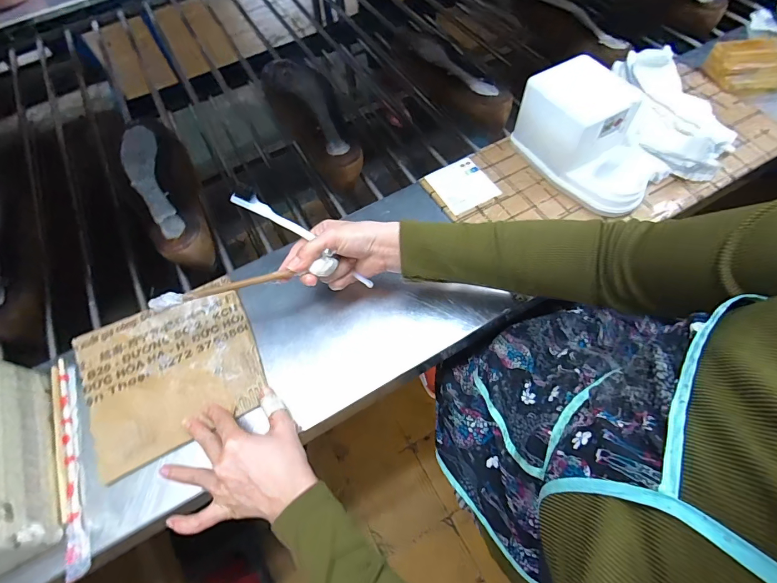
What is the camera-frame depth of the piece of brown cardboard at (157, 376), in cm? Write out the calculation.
Opposite edges: (89, 418), (258, 351)
Actual size across the line of sight ≈ 21.2 cm
Size in pixels = √((258 − 89)² + (418 − 351)²) = 182 px
Focal length ≈ 380 px
Depth = focal length × actual size / size in pixels = 380 × 21.2 / 182 = 44.3 cm
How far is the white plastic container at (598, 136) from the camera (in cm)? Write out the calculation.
Opposite edges: (525, 83), (645, 195)
Actual size across the line of sight ≈ 21.3 cm
Size in pixels = √((645 − 525)² + (195 − 83)²) = 164 px
Depth = focal length × actual size / size in pixels = 380 × 21.3 / 164 = 49.4 cm
